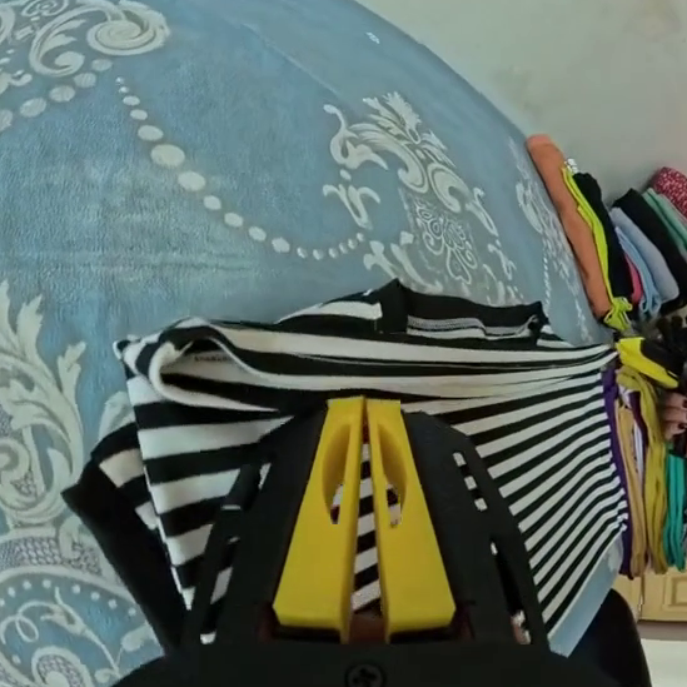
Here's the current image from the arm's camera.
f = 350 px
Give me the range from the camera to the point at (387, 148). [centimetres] ~38.1 centimetres
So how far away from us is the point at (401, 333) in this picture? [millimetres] ~271 millimetres
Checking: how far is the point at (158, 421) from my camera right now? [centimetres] ~14.9 centimetres
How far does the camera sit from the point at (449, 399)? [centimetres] ~28.2 centimetres
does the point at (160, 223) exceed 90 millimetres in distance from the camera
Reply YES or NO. YES
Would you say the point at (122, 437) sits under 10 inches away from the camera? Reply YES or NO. YES
